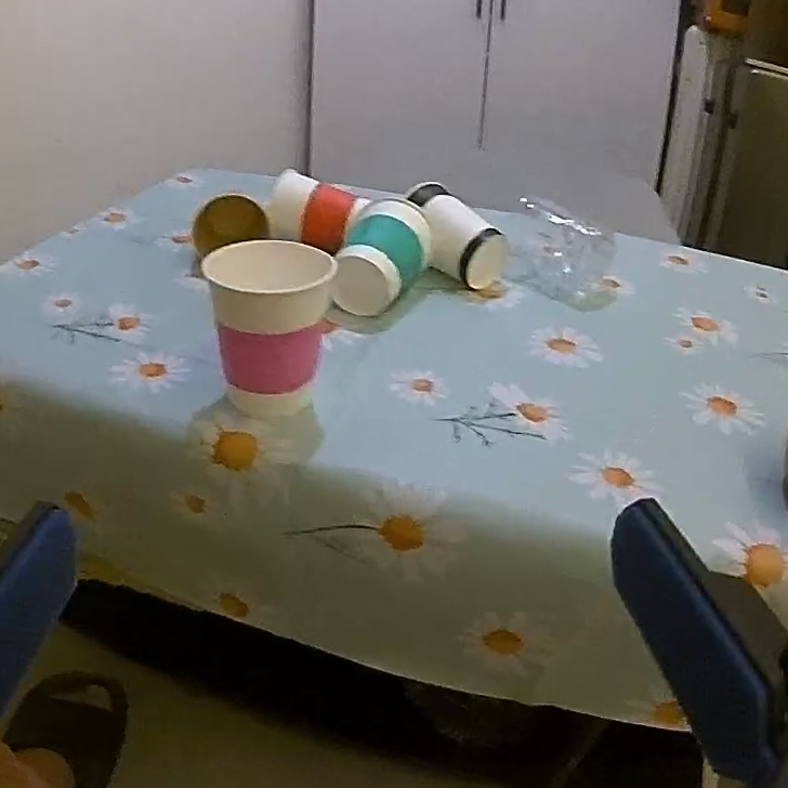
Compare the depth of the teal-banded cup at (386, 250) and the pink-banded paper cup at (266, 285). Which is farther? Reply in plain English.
Of the teal-banded cup at (386, 250) and the pink-banded paper cup at (266, 285), the one sitting further away is the teal-banded cup.
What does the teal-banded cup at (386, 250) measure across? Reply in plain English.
The estimated width of the teal-banded cup at (386, 250) is 64 millimeters.
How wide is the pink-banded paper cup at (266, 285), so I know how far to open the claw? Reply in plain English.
Side to side, the width of the pink-banded paper cup at (266, 285) is about 63 millimeters.
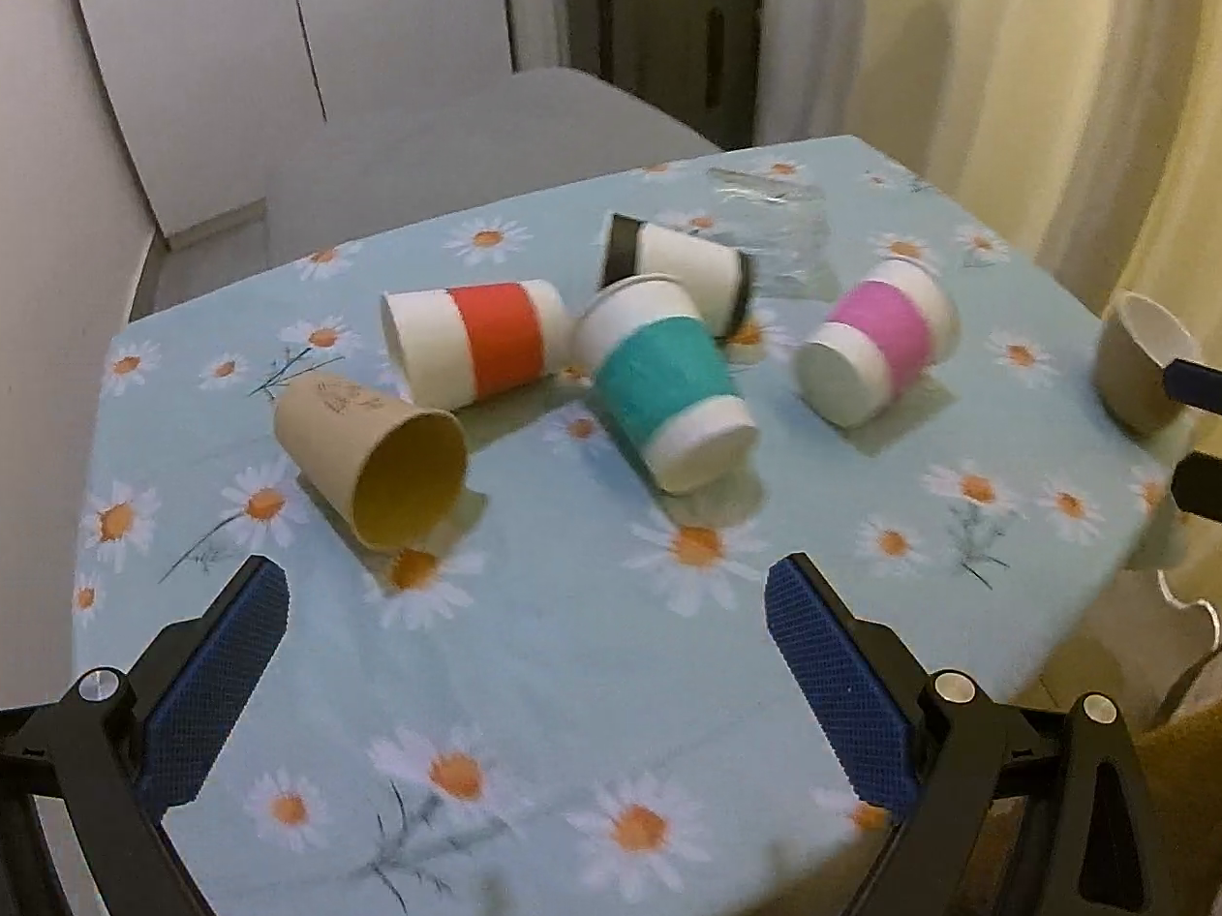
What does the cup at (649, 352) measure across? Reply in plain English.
The estimated width of the cup at (649, 352) is 62 millimeters.
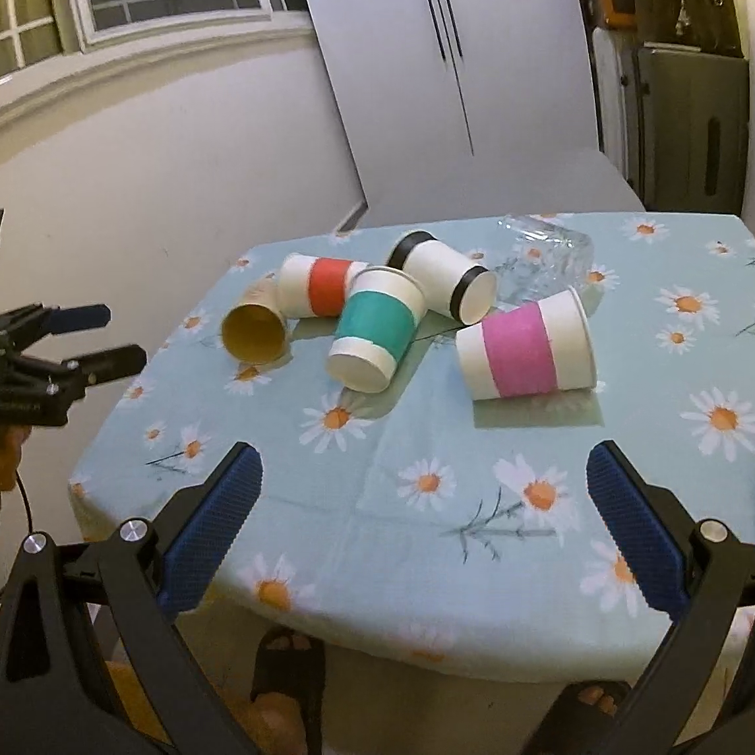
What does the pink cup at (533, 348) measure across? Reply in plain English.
The estimated width of the pink cup at (533, 348) is 61 millimeters.
